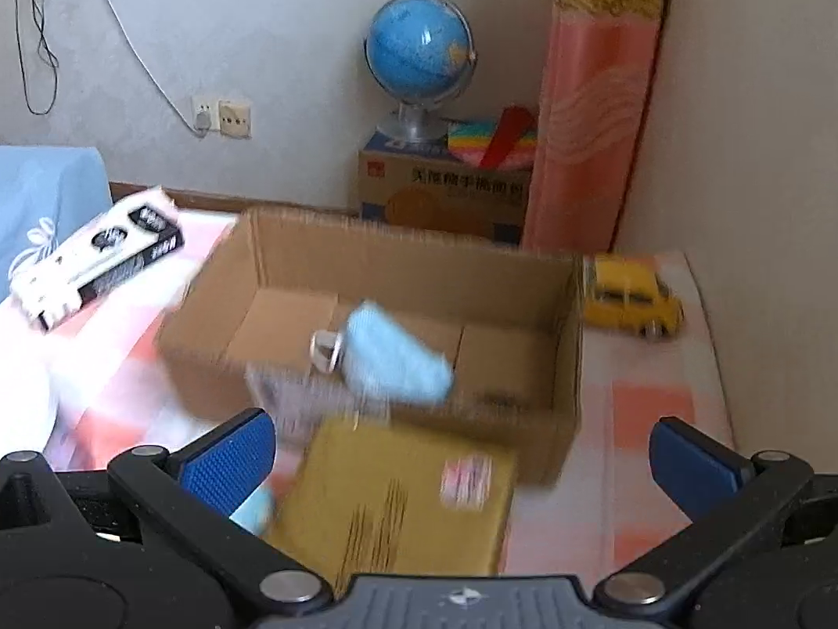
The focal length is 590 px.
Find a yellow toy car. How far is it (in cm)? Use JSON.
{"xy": [625, 294], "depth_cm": 40.6}
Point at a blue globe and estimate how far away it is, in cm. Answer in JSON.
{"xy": [421, 54], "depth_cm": 97.6}
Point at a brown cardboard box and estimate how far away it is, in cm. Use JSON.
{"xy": [399, 500], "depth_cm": 23.0}
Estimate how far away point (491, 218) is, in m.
1.09
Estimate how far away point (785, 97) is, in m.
0.34
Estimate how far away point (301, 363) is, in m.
0.36
